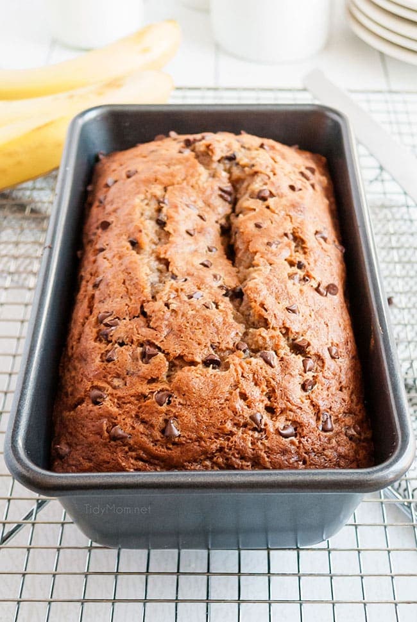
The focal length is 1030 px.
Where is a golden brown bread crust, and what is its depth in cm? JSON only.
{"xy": [211, 315], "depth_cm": 42.9}
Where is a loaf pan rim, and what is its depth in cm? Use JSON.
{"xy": [213, 479], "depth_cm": 36.8}
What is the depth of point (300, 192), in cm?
48.6
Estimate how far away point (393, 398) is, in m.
0.397
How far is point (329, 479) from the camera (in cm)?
36.8
